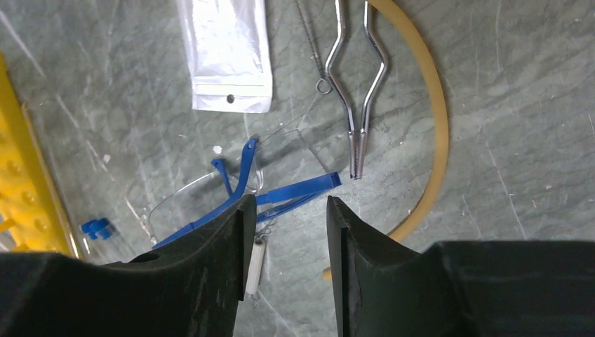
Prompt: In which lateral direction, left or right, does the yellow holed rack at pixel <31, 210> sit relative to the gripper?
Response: Left.

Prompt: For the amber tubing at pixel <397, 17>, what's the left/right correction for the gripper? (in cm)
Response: Right by 5.5 cm.

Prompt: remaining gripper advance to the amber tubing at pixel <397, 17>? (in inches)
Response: 3.1 in.

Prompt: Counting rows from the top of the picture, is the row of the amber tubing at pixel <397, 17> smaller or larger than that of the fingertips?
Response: Smaller.

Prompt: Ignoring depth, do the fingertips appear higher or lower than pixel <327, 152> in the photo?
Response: Lower.

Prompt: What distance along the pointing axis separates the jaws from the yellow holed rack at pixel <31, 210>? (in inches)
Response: 3.0 in.

